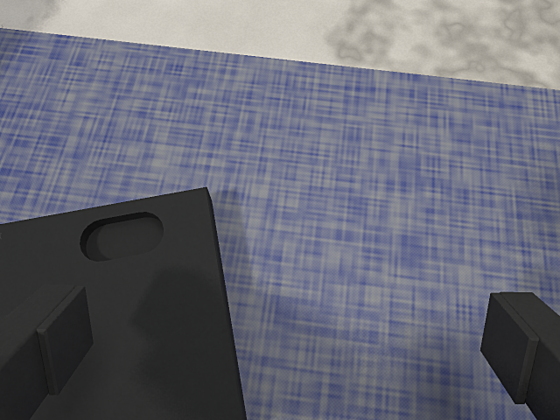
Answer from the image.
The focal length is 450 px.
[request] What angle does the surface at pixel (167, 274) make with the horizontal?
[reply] 0°
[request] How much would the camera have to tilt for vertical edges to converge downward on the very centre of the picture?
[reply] 22°
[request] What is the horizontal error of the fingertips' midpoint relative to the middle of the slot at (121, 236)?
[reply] 6.5 cm
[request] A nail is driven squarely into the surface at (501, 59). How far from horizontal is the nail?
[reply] 90°
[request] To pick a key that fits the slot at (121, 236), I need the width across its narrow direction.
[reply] 1.6 cm
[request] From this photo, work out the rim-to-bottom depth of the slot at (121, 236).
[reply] 0.6 cm
